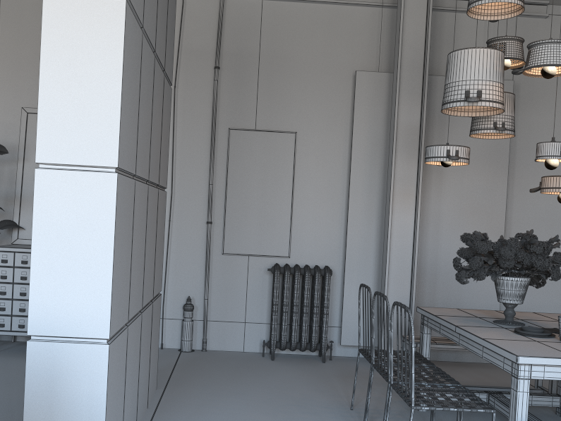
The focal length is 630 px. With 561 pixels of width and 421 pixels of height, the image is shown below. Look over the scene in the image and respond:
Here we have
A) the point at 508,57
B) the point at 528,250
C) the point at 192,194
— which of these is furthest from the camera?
the point at 192,194

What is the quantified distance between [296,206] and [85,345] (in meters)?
3.93

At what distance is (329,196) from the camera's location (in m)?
6.67

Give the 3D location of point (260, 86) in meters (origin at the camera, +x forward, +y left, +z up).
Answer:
(6.64, 0.21, 1.31)

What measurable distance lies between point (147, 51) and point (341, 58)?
342cm

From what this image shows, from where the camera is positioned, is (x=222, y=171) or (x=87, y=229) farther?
(x=222, y=171)

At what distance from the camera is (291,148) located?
664cm

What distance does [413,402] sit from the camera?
329 centimetres

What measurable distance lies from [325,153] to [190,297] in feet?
6.83

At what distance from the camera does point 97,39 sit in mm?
2958

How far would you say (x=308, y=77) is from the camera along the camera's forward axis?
21.9 feet

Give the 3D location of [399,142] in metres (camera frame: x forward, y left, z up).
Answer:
(6.10, -1.15, 0.65)

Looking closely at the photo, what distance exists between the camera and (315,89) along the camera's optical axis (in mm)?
6679

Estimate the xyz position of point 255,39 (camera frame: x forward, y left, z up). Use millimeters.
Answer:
(6642, 269, 1801)

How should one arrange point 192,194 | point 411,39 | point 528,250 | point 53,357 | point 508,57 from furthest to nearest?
point 192,194 > point 411,39 > point 508,57 > point 528,250 > point 53,357

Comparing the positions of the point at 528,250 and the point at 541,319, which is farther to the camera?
the point at 541,319

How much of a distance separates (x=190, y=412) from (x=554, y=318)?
9.10 feet

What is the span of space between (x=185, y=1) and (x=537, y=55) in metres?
3.93

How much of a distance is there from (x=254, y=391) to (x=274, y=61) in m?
3.43

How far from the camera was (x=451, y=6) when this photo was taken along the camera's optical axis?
6.76 meters

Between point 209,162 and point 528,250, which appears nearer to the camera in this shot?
point 528,250

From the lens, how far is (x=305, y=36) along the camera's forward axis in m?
6.68

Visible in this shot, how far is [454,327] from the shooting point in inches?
160
